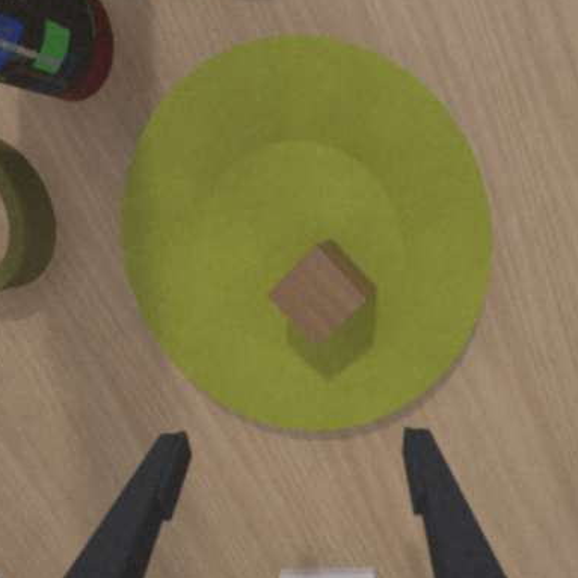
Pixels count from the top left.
1. Is the gripper lined up with the plate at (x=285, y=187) to within 0.02 m? (yes/no)
no
2. Should the TCP slide left or right to align with the roll of tape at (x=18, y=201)?
left
3. how far r the fingers from the cube at (x=322, y=292)
In meters, please.
around 0.111 m
4. Distance from the jaw tips to the plate along the approach axis? In meters, please.
around 0.166 m
